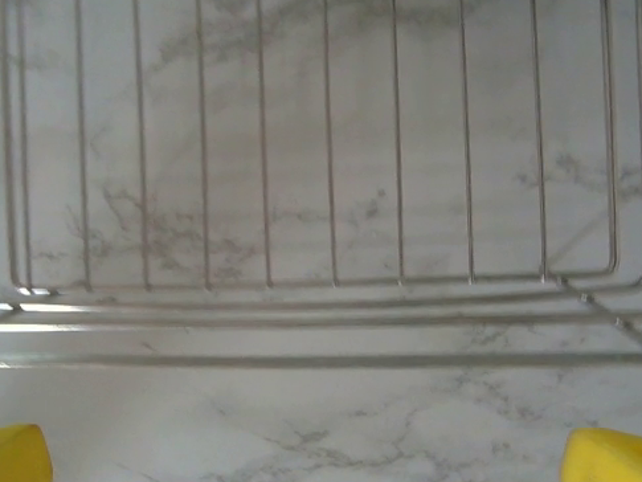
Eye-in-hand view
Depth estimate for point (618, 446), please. 8.1 cm.
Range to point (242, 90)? 26.7 cm.
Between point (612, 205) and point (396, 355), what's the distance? 12.2 cm.
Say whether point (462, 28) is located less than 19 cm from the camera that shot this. No.
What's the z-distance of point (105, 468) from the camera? 27.4 cm.
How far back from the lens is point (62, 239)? 27.7 cm.
